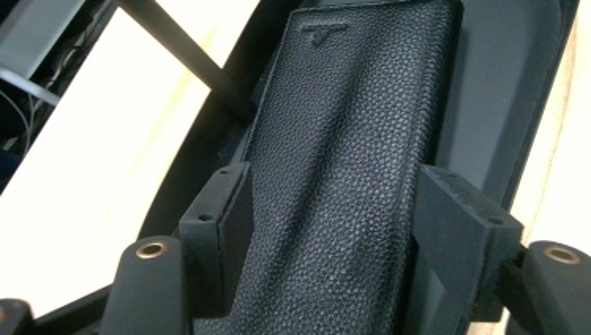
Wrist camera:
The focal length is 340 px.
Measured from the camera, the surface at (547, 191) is one hundred thirty-eight millimetres away.
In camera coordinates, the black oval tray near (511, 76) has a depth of one hundred fifty-eight millimetres.
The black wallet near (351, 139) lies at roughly one hundred sixty-two millimetres from the camera.
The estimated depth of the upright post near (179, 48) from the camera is one hundred fifty-seven millimetres.
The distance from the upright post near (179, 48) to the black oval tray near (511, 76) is one hundred fifty-four millimetres.
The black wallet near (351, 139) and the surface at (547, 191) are eighty-four millimetres apart.
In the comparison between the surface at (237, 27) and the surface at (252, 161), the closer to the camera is the surface at (252, 161).
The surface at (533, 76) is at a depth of one hundred fifty-four millimetres.
